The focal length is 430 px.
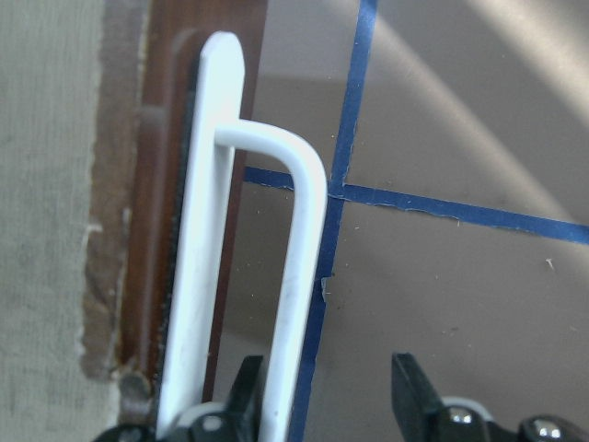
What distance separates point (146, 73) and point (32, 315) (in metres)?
0.090

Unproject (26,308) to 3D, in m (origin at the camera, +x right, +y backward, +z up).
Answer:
(-0.090, -0.142, -0.029)

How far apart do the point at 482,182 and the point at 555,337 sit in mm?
95

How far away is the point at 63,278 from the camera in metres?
0.133

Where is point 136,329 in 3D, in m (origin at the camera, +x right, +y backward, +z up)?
(-0.047, -0.126, -0.031)

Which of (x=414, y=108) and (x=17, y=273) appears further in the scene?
(x=414, y=108)

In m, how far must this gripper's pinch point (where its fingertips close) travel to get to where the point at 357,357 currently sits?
0.112

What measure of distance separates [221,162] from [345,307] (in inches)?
6.36

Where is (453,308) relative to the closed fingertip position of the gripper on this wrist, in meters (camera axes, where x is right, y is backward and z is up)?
(0.079, -0.088, 0.008)

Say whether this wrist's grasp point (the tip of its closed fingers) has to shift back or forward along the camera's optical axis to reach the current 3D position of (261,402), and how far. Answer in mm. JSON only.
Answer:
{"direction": "back", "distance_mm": 25}

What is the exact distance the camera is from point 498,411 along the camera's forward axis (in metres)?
0.248

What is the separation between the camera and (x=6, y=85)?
5.02 inches

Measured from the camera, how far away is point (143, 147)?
0.115m

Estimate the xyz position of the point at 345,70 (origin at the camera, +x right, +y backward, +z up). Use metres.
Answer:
(0.029, -0.248, 0.088)

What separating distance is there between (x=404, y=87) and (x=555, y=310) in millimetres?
149

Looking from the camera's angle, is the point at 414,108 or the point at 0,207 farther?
the point at 414,108

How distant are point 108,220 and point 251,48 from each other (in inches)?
3.26

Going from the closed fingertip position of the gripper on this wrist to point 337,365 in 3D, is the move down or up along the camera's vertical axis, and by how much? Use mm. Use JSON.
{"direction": "down", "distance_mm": 32}

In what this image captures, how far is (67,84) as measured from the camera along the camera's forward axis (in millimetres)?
120

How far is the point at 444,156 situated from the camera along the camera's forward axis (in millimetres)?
240

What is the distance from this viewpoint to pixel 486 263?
9.47 inches

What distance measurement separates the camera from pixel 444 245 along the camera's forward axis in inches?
9.66

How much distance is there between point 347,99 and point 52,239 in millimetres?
176

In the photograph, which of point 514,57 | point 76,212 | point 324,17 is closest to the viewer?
point 76,212

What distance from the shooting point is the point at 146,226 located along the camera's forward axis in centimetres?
12.1

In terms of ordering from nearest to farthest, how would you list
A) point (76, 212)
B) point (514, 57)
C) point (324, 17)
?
point (76, 212) → point (514, 57) → point (324, 17)
